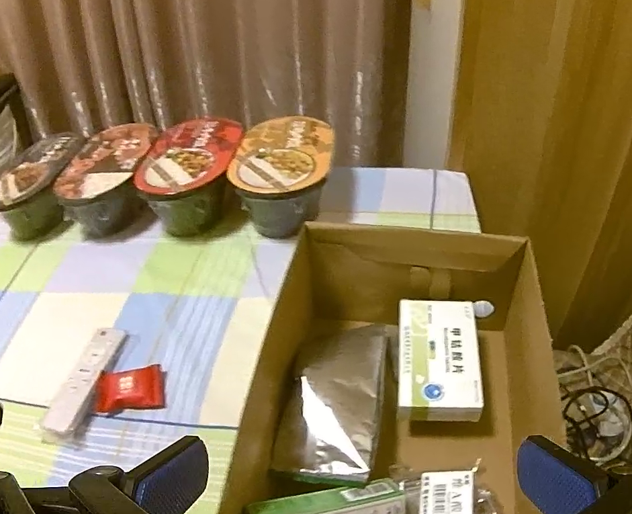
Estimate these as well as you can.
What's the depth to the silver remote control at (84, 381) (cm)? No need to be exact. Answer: 48 centimeters, roughly.
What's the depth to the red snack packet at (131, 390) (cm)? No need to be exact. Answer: 47 centimeters, roughly.
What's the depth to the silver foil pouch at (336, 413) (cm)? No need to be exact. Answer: 38 centimeters, roughly.
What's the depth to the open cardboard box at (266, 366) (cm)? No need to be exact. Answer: 37 centimeters, roughly.
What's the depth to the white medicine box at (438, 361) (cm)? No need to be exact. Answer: 42 centimeters, roughly.
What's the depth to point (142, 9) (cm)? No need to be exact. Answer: 137 centimeters, roughly.
